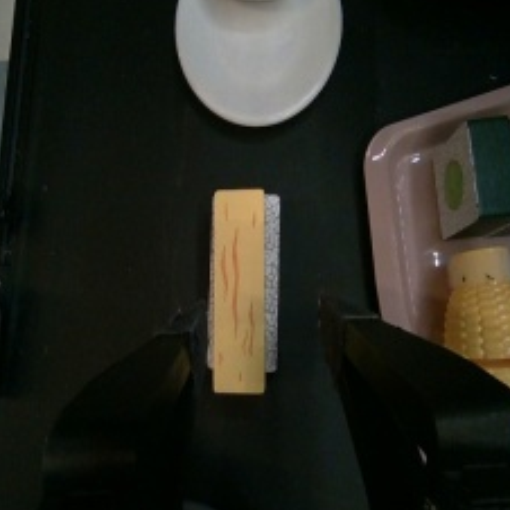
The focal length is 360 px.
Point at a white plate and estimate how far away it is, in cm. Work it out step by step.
Position in the image: (258, 41)
Edge pixels: (179, 55), (337, 55)
Span in pixels = 337 - 179 = 158 px
True span ≈ 9.7 cm
Distance from the camera = focal length * true span / span in pixels = 360 * 9.7 / 158 = 22.1 cm
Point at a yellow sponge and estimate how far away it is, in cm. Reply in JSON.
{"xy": [247, 289], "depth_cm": 18.5}
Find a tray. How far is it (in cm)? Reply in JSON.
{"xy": [400, 156], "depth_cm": 19.9}
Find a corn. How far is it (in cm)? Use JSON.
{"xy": [495, 323], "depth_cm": 15.9}
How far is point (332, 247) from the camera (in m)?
0.206
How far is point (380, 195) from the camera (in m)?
0.197
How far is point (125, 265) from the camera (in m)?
0.222
